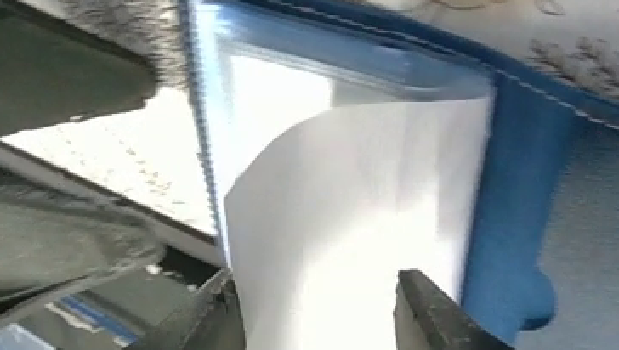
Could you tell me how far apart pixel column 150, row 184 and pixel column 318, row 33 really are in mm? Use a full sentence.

Pixel column 150, row 184 and pixel column 318, row 33 sit about 112 mm from each other.

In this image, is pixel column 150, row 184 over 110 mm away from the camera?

yes

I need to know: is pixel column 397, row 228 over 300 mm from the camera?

no

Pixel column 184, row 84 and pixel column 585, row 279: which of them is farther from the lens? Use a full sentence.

In this photo, of pixel column 184, row 84 and pixel column 585, row 279, the more distant one is pixel column 184, row 84.

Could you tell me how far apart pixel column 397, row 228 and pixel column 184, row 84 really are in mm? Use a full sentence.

The Euclidean distance from pixel column 397, row 228 to pixel column 184, row 84 measures 86 mm.

